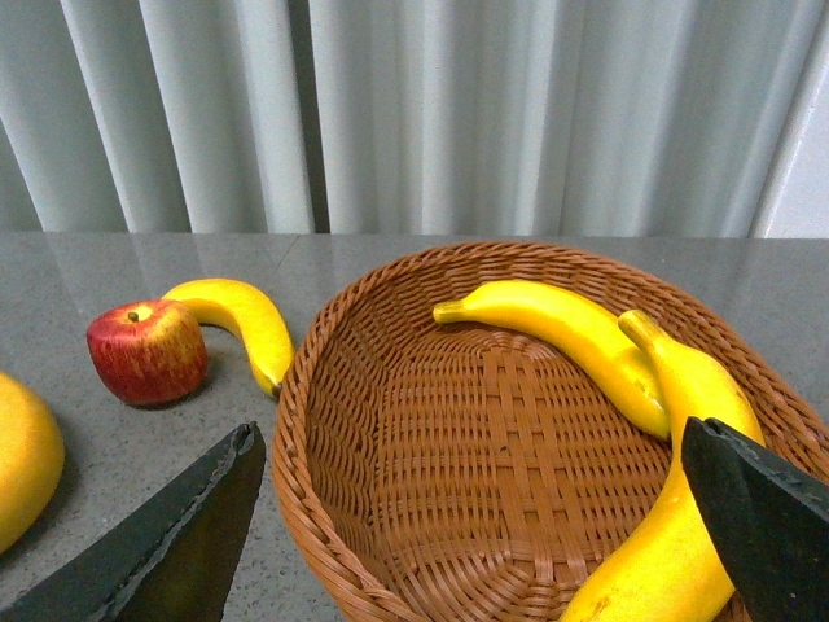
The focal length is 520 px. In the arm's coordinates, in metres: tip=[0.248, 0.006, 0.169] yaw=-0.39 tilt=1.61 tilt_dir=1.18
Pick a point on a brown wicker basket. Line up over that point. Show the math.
Brown wicker basket: pixel (459, 476)
Spot straight below the gripper: below the image
Error right in the image ~ 0.011 m
Error up in the image ~ 0.129 m
Image right, in the arm's axes = (cos(yaw), sin(yaw)) = (cos(-0.39), sin(-0.39)) = (0.925, -0.380)
Image up, in the arm's axes = (-sin(yaw), cos(yaw)) = (0.380, 0.925)
Move = error right * image right + error up * image up = 0.011 * (0.925, -0.380) + 0.129 * (0.380, 0.925) = (0.059, 0.115) m
Goal = tip + move = (0.248, 0.006) + (0.059, 0.115) = (0.307, 0.121) m
Length of the move = sqrt(0.059**2 + 0.115**2) = 0.129 m
Lined up before the move (within 0.02 m)? 0.129 >= 0.02, so no
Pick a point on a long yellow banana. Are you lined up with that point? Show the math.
Long yellow banana: pixel (663, 575)
Spot straight below the gripper: below the image
Error right in the image ~ 0.078 m
Error up in the image ~ 0.040 m
Image right, in the arm's axes = (cos(yaw), sin(yaw)) = (cos(-0.39), sin(-0.39)) = (0.925, -0.380)
Image up, in the arm's axes = (-sin(yaw), cos(yaw)) = (0.380, 0.925)
Move = error right * image right + error up * image up = 0.078 * (0.925, -0.380) + 0.040 * (0.380, 0.925) = (0.087, 0.007) m
Goal = tip + move = (0.248, 0.006) + (0.087, 0.007) = (0.335, 0.013) m
Length of the move = sqrt(0.087**2 + 0.007**2) = 0.087 m
Lined up (within 0.02 m)? 0.087 >= 0.02, so no
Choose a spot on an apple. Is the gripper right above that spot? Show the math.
Apple: pixel (148, 353)
Spot straight below the gripper: below the image
Error right in the image ~ -0.178 m
Error up in the image ~ 0.194 m
Image right, in the arm's axes = (cos(yaw), sin(yaw)) = (cos(-0.39), sin(-0.39)) = (0.925, -0.380)
Image up, in the arm's axes = (-sin(yaw), cos(yaw)) = (0.380, 0.925)
Move = error right * image right + error up * image up = -0.178 * (0.925, -0.380) + 0.194 * (0.380, 0.925) = (-0.091, 0.247) m
Goal = tip + move = (0.248, 0.006) + (-0.091, 0.247) = (0.157, 0.253) m
Length of the move = sqrt((-0.091)**2 + 0.247**2) = 0.263 m
Lined up (within 0.02 m)? 0.263 >= 0.02, so no
